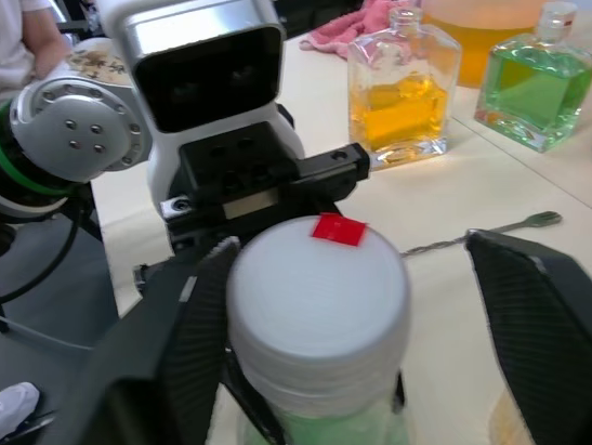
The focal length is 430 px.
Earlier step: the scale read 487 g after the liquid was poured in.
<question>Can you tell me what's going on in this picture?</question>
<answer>A robot gripper is near a white-lidded container on a pale table, with another robot arm beside it and glass bottles of orange and green liquid, a twisted metal utensil and a pink cloth further back.</answer>
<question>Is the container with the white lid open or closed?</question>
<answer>It is closed, with the white lid on top.</answer>
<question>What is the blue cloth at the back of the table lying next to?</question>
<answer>The cloth is pink, not blue; it lies near the glass bottles.</answer>
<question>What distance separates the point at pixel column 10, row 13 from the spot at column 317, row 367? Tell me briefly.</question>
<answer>Roughly 1.156 meters.</answer>
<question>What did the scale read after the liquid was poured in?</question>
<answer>487 g</answer>
